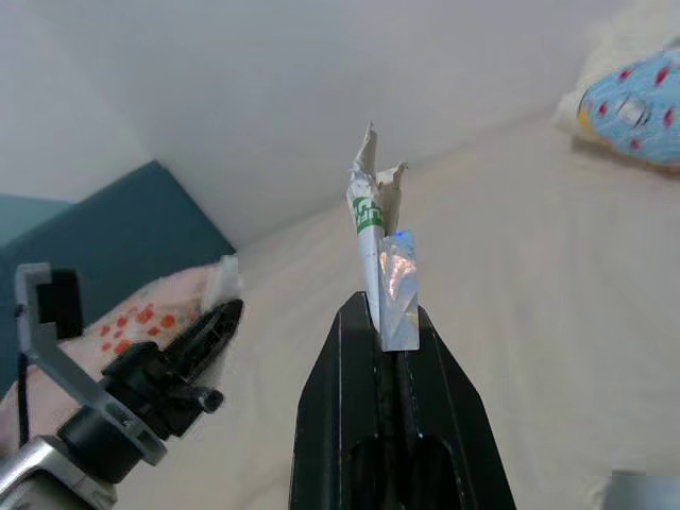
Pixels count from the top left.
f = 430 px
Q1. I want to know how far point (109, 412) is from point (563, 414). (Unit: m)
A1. approximately 0.293 m

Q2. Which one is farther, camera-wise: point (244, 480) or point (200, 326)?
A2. point (244, 480)

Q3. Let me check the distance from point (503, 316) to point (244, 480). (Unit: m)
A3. approximately 0.334 m

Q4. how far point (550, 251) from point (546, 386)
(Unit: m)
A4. approximately 0.185 m

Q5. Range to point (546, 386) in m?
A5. approximately 0.327 m

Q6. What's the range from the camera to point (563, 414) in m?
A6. approximately 0.299 m

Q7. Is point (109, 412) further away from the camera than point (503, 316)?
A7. no

